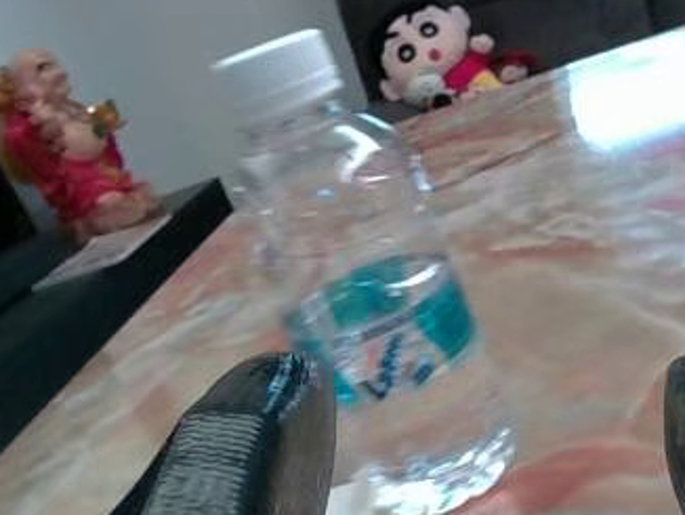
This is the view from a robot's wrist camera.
Q1. Which is further into the scene, point (576, 228) or point (366, 486)?
A1. point (576, 228)

Q2. distance camera point (127, 328)
Give it in centimetres. Digits only.
A2. 57.2

Q3. how far past point (629, 305) is point (534, 244), depth-wise
Give it in centimetres. Digits only.
A3. 10.1

Q4. Depth check: is point (583, 343) in front of point (557, 507) from the camera's point of view?
A4. no

